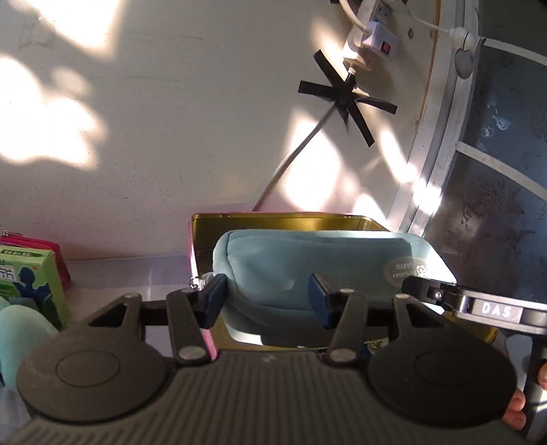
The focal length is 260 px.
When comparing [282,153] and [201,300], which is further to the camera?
[282,153]

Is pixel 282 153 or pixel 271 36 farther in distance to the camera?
pixel 282 153

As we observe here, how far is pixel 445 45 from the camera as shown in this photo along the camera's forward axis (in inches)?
14.25

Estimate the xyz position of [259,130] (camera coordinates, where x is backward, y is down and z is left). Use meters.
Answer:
(-0.327, -0.118, 0.011)

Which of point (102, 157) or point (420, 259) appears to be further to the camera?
point (102, 157)

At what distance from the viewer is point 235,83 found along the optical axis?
279 millimetres

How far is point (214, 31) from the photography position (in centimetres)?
23.2

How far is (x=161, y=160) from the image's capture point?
285mm

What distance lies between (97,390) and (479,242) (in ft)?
2.055

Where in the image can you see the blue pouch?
(307, 267)

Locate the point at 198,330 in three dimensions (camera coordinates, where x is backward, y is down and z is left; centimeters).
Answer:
(-7.2, 3.4, 2.1)

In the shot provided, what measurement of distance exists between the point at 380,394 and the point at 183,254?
34.8cm

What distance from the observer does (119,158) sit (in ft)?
0.847

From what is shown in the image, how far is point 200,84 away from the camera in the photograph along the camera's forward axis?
0.261 metres

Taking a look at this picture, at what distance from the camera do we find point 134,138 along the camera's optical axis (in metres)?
0.256

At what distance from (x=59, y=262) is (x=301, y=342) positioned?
0.870 ft

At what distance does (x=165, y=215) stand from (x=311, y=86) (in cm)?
26.9

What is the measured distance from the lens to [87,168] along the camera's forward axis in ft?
0.795
